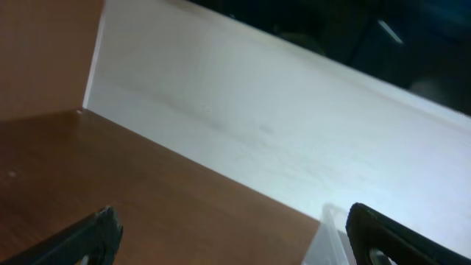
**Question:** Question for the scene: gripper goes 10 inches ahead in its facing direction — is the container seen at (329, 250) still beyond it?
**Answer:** No.

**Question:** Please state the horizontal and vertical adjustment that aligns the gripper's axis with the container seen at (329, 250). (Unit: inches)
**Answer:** Right 5.5 inches, down 9.5 inches.

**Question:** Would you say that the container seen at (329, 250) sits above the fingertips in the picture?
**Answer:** No.

